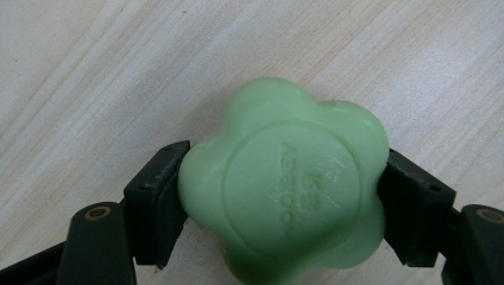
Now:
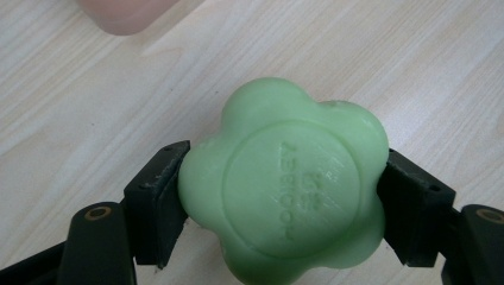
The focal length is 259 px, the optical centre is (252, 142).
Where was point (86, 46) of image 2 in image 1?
out of view
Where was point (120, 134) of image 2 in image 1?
[54, 75]
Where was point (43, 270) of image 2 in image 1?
on the gripper
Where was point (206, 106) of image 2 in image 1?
[169, 33]
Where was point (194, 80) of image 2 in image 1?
out of view
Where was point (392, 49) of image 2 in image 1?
out of view
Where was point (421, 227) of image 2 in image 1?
on the gripper
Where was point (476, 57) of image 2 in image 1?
out of view
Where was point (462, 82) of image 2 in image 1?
out of view
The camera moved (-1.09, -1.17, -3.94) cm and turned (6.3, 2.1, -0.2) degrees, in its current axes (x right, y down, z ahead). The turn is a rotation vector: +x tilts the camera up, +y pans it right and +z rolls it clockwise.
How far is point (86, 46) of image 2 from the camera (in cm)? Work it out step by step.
Match in image 1: out of view, so can't triangulate
Depth by eye ≈ 14.4 cm
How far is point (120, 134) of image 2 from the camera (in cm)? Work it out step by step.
Match in image 1: (54, 75)
Lens distortion: small
Without the rotation = (54, 75) rotated by (-6.3, -2.1, 0.2) degrees = (43, 102)
Parallax in x = 43 - 120 = -77 px
Pixels from centre = 43 - 252 = -209 px
Depth = (focal length × move right - pixels from centre × move ahead) / parallax = (259 × (-1.09) - (-209) × (-3.94)) / (-77) = (-282.31 - 823.46) / (-77) = -1105.77 / (-77) = 14.4 cm
